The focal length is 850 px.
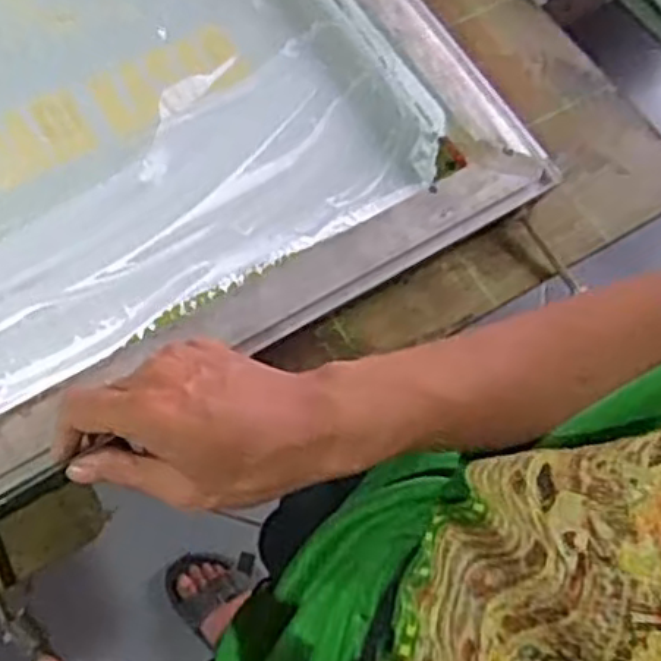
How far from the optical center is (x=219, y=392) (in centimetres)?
43.7

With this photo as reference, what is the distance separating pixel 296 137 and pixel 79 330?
0.208 m

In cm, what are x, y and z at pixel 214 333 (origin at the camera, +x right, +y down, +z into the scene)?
(-7.2, 0.1, 52.6)

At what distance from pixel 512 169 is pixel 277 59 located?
0.183 meters

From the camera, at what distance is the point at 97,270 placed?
53.8 centimetres

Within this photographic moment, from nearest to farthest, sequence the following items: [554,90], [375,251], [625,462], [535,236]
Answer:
[625,462], [375,251], [535,236], [554,90]

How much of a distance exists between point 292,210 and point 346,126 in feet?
0.265

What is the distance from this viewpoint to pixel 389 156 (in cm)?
62.2

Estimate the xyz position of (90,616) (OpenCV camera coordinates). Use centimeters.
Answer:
(-37.0, 42.5, 133.4)

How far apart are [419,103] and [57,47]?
0.900 feet

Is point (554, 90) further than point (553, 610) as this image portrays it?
Yes

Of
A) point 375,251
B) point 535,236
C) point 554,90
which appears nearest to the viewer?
point 375,251

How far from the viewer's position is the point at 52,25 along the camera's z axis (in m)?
0.585

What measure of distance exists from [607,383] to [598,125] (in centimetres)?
29.5

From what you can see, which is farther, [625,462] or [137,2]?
[137,2]

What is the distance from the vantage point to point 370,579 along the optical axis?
52.5 centimetres

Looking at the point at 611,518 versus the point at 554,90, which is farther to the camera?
the point at 554,90

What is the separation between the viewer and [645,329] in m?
0.472

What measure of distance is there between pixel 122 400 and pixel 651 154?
457 mm

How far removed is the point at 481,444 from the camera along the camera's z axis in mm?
474

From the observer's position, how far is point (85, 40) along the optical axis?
58.8 centimetres

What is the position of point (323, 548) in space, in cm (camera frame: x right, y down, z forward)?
(-1.0, 13.9, 60.6)

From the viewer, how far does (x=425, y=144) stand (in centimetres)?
63.7
